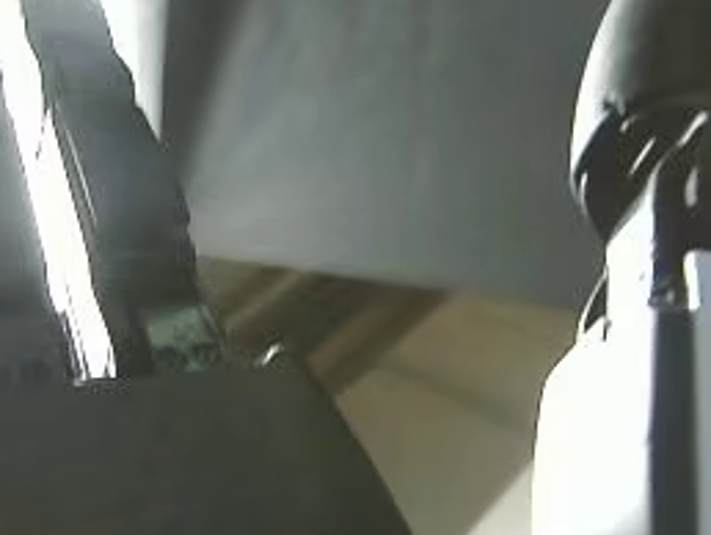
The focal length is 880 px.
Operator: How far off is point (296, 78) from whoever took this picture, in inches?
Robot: Maybe 38 inches.
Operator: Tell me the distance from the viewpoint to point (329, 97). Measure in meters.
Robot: That's 0.96 meters.
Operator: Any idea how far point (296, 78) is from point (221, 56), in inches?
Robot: They're about 4 inches apart.
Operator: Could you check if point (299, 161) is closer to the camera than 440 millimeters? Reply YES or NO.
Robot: NO
